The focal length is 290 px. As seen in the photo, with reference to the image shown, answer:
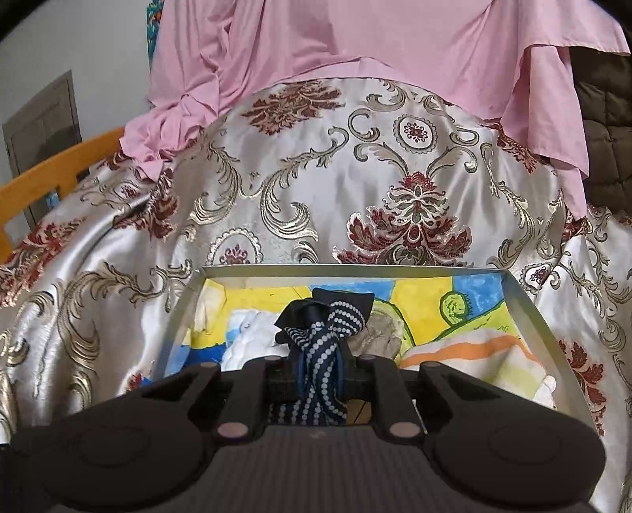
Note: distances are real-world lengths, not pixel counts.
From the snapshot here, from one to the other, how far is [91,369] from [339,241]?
0.283m

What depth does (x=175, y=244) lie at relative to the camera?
327 millimetres

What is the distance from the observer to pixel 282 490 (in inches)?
1.55

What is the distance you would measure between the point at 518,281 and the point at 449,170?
16.1 cm

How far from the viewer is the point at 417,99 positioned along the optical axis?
39.9cm

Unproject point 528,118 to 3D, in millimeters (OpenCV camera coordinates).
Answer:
(391, -292, 386)

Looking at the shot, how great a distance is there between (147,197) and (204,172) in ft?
0.321

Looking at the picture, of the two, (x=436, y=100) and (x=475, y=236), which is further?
(x=436, y=100)

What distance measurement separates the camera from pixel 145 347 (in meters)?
0.245

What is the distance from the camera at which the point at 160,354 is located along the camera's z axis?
209mm

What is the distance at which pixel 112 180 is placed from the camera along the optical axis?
1.256 feet

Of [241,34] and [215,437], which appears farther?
[241,34]

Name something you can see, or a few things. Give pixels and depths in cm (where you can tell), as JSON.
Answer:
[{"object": "orange wooden rail", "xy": [47, 178]}, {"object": "pink sheet", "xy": [356, 40], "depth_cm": 53.7}, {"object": "satin cover", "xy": [277, 197], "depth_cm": 32.9}, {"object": "dark blue dotted cloth", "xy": [320, 347], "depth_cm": 11.7}, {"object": "orange-striped cloth", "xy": [474, 355], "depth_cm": 16.3}]

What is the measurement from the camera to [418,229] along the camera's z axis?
32.8 centimetres

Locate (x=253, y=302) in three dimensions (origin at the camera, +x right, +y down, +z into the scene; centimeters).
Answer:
(-6.6, 2.8, 28.7)

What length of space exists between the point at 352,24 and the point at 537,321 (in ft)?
2.398

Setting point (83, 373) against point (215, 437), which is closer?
point (215, 437)

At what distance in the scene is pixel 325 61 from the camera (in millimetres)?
553
